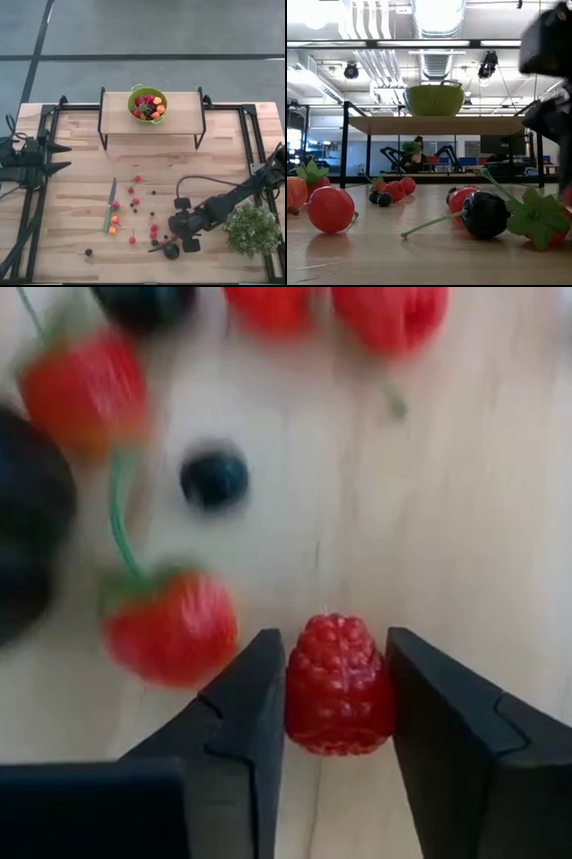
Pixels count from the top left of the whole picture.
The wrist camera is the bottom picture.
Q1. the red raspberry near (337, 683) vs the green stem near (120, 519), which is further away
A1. The green stem.

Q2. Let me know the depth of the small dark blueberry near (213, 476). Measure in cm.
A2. 11.3 cm.

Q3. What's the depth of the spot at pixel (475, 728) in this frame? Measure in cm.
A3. 6.7 cm.

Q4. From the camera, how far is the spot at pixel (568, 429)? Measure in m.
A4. 0.119 m.

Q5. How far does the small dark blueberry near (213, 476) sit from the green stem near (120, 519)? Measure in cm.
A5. 2.5 cm.

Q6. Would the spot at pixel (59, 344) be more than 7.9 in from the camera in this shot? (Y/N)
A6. N.

